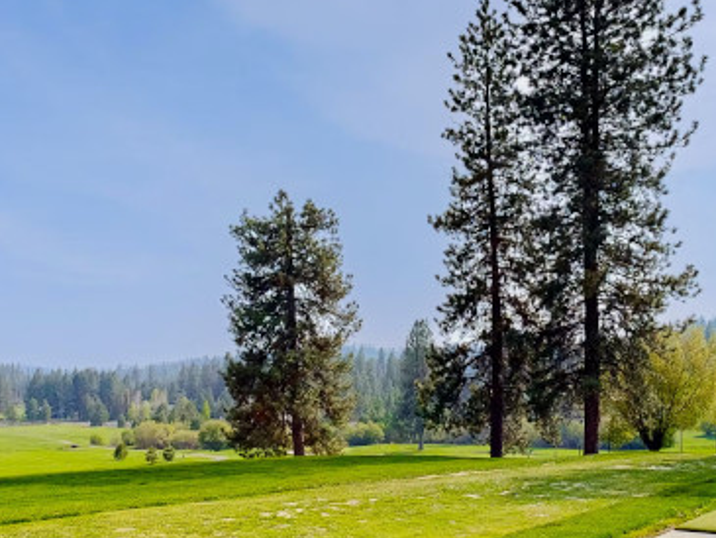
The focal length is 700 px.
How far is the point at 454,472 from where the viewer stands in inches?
633

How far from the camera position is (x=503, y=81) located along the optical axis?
2536 centimetres

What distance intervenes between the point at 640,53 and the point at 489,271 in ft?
25.4

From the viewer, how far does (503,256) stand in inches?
952

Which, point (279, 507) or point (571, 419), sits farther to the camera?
point (571, 419)

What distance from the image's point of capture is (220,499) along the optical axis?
11.6 metres

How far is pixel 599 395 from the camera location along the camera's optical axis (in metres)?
21.8

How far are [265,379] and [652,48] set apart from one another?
57.1 feet

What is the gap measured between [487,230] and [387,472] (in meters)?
10.9

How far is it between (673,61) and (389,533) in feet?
64.5

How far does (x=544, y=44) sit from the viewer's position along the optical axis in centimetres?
2454

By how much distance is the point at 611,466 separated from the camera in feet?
56.1

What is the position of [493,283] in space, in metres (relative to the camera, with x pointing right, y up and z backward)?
(4.38, -0.68, -24.08)

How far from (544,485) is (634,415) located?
53.6 feet

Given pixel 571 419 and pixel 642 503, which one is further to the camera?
pixel 571 419

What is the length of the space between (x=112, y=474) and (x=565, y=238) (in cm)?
1503

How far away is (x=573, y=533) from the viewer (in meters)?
8.35

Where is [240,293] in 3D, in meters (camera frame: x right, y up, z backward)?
(-5.09, -1.19, -29.54)

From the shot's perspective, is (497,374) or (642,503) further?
(497,374)

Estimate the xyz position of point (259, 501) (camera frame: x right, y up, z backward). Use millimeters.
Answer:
(-1675, -3978, -11312)

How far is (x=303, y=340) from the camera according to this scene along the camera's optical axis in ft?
96.1
